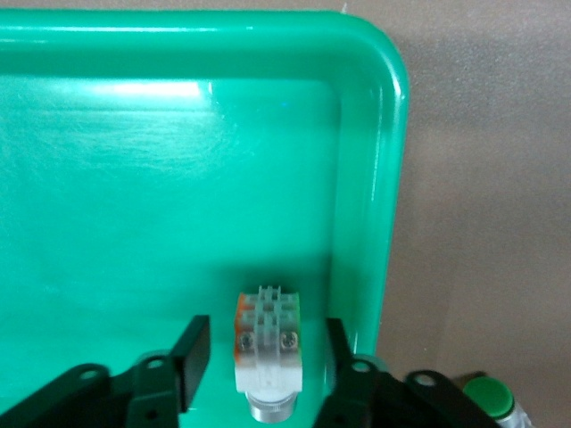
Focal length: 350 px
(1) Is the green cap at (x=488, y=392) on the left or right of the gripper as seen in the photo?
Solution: right
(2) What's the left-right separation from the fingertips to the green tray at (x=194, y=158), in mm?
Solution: 32 mm to the left
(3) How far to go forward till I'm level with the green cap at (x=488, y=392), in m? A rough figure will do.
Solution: 0.02 m
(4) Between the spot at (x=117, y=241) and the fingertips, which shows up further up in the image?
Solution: the spot at (x=117, y=241)
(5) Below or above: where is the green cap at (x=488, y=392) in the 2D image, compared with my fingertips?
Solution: below
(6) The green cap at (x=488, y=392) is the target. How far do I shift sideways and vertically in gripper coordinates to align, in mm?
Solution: 121 mm to the right / 37 mm down
